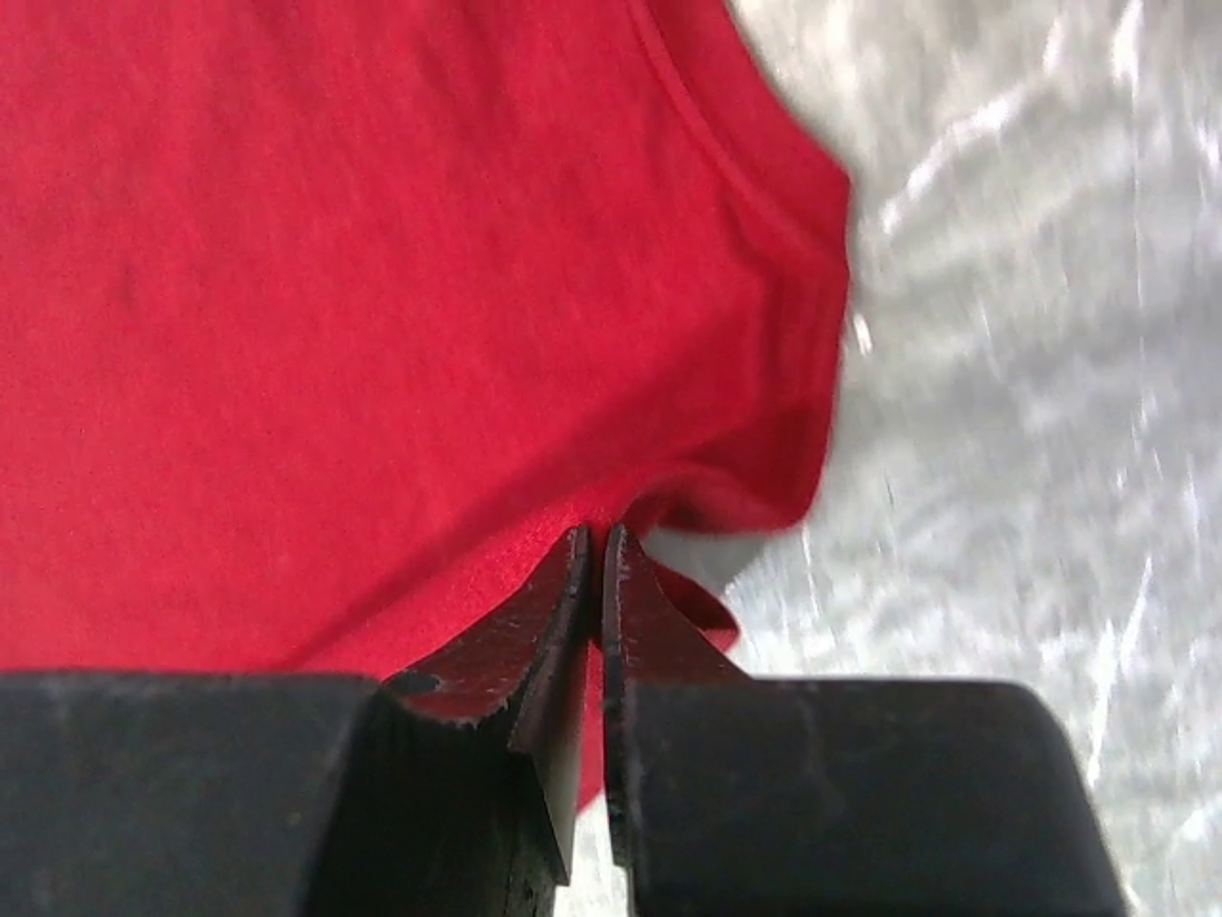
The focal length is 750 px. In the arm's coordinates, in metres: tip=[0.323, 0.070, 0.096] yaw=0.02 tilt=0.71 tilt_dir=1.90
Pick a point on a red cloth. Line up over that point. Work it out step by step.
Red cloth: at (388, 291)
Where the gripper would land: (681, 464)
Error right in the image: about -0.096 m
Error up in the image: about 0.052 m
Image right, in the arm's axes = (cos(yaw), sin(yaw)) = (cos(0.02), sin(0.02)) = (1.000, 0.020)
Image up, in the arm's axes = (-sin(yaw), cos(yaw)) = (-0.020, 1.000)
Move = error right * image right + error up * image up = -0.096 * (1.000, 0.020) + 0.052 * (-0.020, 1.000) = (-0.097, 0.050) m
Target = tip + move = (0.323, 0.070) + (-0.097, 0.050) = (0.226, 0.120) m
Distance to move = sqrt((-0.097)^2 + 0.050^2) = 0.109 m
Lined up to begin with (within 0.02 m)? 0.109 >= 0.02, so no
